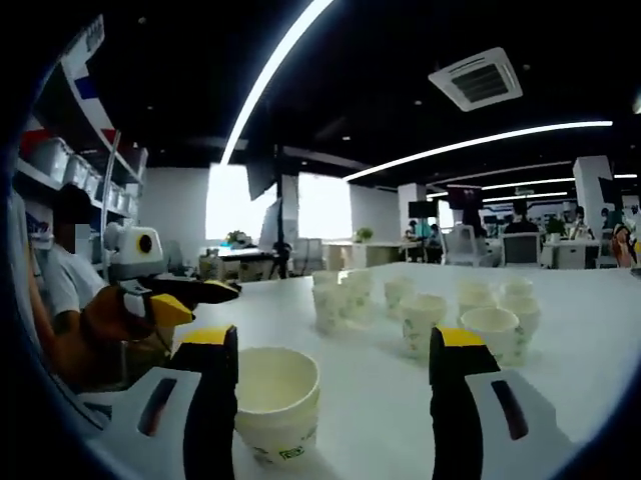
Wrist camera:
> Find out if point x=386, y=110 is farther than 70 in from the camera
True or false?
True.
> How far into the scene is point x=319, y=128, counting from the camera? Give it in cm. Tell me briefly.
Point x=319, y=128 sits 354.8 cm from the camera.
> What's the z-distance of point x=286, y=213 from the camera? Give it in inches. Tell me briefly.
The range from the camera to point x=286, y=213 is 208.1 in.
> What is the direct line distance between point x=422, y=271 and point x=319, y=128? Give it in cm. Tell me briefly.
The estimated distance from point x=319, y=128 to point x=422, y=271 is 341.6 cm.
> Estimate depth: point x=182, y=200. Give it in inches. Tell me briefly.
The range from the camera to point x=182, y=200 is 151.7 in.
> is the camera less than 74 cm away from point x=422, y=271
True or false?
False.
